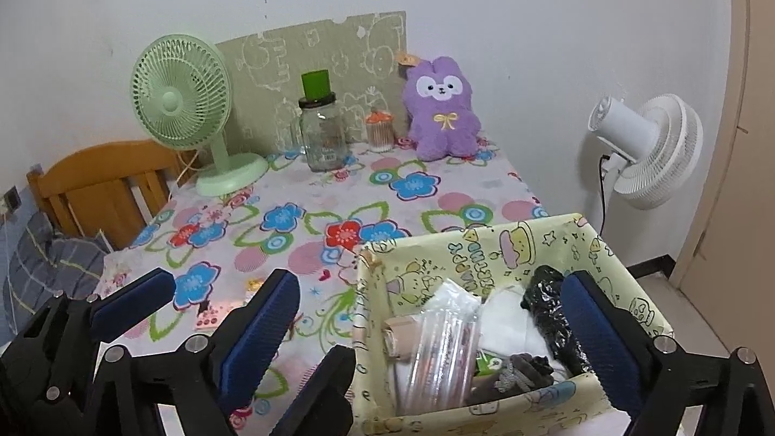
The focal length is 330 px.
When the white fan and the purple plush toy are slid together sideways, which edge of the white fan makes contact, right or left? left
Using clock directions with 12 straight ahead, is the white fan nearer 3 o'clock or 9 o'clock for someone behind the camera facing the same way? 3 o'clock
